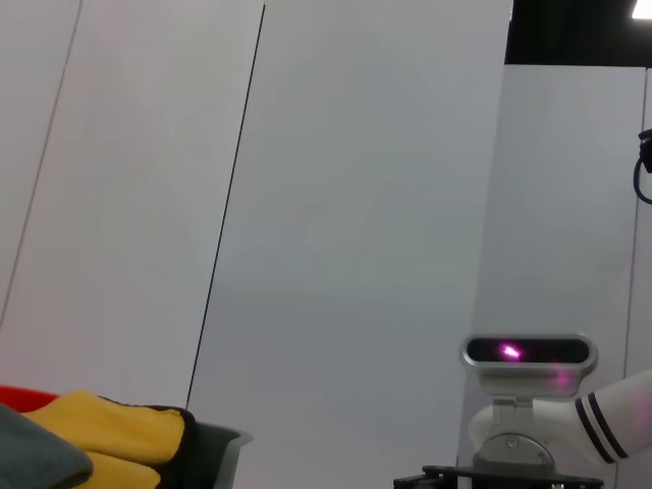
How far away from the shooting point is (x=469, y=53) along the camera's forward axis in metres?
0.985

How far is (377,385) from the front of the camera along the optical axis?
2.935 feet

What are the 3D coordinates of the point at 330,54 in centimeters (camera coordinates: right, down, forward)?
(1.8, -31.2, 100.6)

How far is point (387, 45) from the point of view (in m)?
1.000

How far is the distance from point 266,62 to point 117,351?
527 mm

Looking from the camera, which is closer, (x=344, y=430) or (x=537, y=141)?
(x=344, y=430)

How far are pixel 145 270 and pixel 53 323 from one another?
167mm

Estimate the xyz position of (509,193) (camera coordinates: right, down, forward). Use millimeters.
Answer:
(483, -138, 1580)

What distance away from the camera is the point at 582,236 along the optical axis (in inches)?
59.58

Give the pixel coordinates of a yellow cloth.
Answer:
(112,428)

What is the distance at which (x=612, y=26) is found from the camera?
3497mm

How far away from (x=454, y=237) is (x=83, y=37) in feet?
1.858

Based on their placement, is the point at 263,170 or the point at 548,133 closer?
the point at 263,170

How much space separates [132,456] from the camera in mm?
422

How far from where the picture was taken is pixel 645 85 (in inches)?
61.28

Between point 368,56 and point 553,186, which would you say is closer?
point 368,56

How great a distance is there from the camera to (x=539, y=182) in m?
1.568

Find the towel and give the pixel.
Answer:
(36, 454)

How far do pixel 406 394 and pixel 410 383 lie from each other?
0.64 inches
